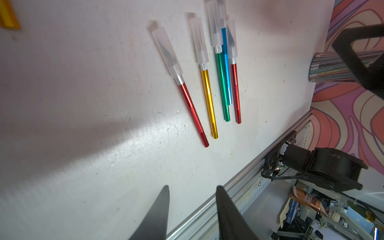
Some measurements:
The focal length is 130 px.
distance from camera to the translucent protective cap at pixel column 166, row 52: 4.8 inches
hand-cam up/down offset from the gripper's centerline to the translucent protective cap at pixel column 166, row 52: 3.3 inches up
